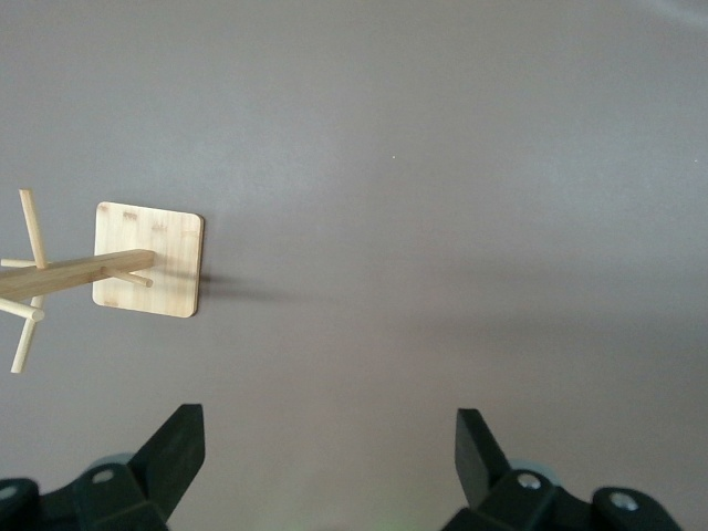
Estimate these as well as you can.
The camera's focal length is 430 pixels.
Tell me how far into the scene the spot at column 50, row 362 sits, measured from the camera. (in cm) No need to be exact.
69cm
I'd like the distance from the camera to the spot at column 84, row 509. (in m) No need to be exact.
0.10m
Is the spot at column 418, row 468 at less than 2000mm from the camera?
yes
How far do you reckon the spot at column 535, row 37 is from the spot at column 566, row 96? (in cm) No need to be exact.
9cm
